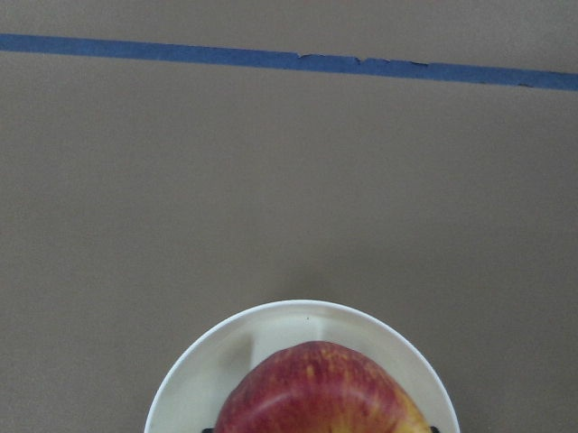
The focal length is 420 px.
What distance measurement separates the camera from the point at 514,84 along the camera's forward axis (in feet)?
0.730

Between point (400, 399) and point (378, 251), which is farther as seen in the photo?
point (378, 251)

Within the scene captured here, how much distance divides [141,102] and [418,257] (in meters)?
0.167

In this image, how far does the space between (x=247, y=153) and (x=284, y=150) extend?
0.019 metres

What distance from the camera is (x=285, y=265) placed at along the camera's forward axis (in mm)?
213

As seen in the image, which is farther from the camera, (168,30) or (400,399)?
(168,30)

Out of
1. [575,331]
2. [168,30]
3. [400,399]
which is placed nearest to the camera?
[400,399]

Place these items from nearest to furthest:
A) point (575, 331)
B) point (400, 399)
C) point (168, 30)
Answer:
point (400, 399), point (575, 331), point (168, 30)

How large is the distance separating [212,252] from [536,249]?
0.165 meters

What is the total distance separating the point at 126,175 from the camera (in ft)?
0.721

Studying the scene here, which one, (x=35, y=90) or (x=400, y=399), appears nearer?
(x=400, y=399)

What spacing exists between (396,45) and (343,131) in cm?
5.6

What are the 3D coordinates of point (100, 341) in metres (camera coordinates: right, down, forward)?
(-0.095, 0.062, 0.211)

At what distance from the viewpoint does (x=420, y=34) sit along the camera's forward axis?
0.226 meters

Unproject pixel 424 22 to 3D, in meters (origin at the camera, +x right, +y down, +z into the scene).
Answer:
(0.074, -0.107, 0.227)

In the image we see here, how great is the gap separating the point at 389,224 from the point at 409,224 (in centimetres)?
1.0

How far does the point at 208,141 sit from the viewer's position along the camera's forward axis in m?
0.221

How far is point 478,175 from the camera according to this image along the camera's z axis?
21.7 centimetres

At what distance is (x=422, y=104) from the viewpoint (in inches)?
8.74

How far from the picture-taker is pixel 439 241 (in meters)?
0.214

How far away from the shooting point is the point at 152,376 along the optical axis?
0.684ft

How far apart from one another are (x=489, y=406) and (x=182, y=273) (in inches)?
6.50

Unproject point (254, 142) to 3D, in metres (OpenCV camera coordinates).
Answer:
(-0.018, -0.040, 0.221)
